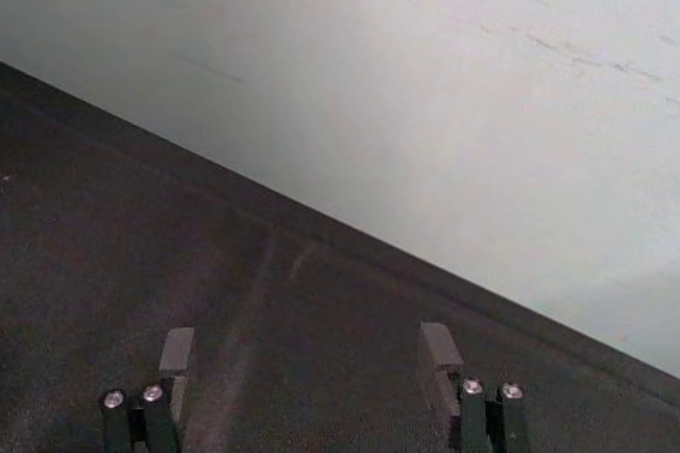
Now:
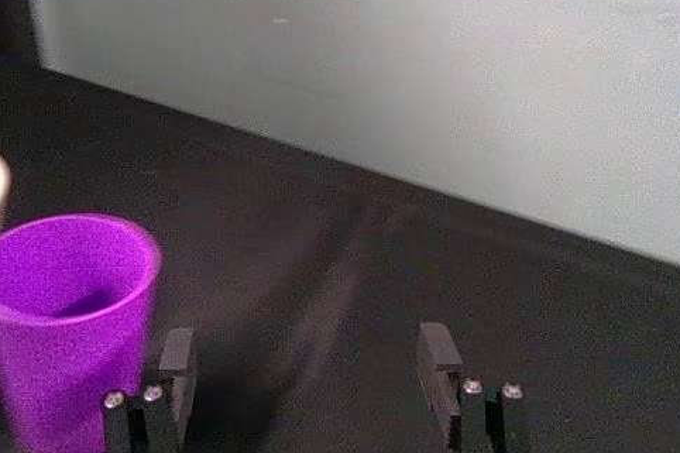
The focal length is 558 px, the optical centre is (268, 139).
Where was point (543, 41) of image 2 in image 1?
[459, 59]
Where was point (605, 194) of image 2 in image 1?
[490, 217]
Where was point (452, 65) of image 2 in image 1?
[364, 68]
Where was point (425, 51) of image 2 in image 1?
[339, 49]
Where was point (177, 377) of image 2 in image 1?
on the gripper
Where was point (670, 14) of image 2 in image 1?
[580, 54]
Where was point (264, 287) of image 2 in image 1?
[145, 361]
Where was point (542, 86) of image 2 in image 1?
[450, 105]
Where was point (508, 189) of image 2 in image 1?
[400, 202]
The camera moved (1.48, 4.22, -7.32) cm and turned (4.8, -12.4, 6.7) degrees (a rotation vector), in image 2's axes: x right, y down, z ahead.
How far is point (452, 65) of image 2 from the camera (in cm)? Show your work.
Match in image 1: (364, 68)
Lens distortion: small
With the camera's turn undone = (364, 68) rotated by (-4.8, 12.4, -6.7) degrees = (487, 94)
Disparity in x = 487 - 452 = 35 px
Pixels from centre = 487 - 268 = 219 px
Depth = (focal length · move right - pixels from centre · move ahead) / disparity = (558 · 1.48 - 219 · (-7.32)) / 35 = (825.84 - (-1603.08)) / 35 = 2428.92 / 35 = 69.4 cm
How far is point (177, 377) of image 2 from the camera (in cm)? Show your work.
Match in image 1: it moves with the camera, so can't triangulate
Depth ≈ 14.0 cm
